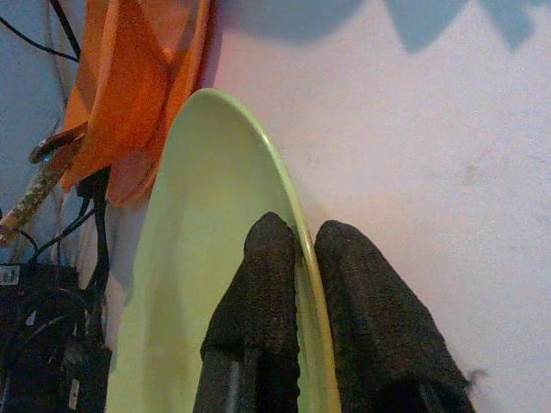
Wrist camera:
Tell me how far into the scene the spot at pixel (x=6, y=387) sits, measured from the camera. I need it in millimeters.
319
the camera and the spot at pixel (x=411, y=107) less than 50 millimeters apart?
Nope.
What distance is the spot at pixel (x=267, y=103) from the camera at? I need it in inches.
6.2
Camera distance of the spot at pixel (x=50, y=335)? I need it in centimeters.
39.5
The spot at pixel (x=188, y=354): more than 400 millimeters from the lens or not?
Nope.
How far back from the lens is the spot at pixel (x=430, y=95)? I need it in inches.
3.8
